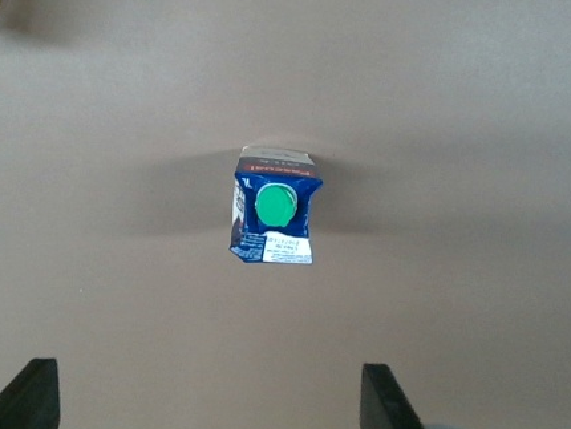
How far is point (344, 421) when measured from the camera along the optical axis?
68.0 cm

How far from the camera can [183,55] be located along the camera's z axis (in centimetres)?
56.3

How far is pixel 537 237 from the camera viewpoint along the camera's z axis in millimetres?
633

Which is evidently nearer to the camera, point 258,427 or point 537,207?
point 537,207

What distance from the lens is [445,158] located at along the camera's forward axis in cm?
60.5

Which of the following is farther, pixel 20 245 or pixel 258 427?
pixel 258 427

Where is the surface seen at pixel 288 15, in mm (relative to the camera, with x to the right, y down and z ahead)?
(3, -219, 559)

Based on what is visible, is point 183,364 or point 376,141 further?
point 183,364

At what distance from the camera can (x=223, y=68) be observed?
1.865 feet

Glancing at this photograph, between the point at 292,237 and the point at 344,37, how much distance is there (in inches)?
10.62

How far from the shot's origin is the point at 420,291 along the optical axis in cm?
64.3

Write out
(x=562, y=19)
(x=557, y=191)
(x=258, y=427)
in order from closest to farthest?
(x=562, y=19) → (x=557, y=191) → (x=258, y=427)

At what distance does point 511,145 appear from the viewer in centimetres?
60.5

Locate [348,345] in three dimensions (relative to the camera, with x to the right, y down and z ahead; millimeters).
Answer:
(77, 163, 655)

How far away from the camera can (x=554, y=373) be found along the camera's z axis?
676mm

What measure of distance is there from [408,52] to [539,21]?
14.4cm

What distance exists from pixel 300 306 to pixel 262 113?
0.238 metres

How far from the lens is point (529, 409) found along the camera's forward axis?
2.253ft

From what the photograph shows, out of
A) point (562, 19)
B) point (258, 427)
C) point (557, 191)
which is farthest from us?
point (258, 427)

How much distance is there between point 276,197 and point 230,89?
0.221 m

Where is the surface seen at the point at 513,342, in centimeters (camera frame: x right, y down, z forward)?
(28.0, 15.7, 66.3)

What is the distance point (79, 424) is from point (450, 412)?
1.588 ft

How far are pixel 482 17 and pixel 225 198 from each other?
348 mm
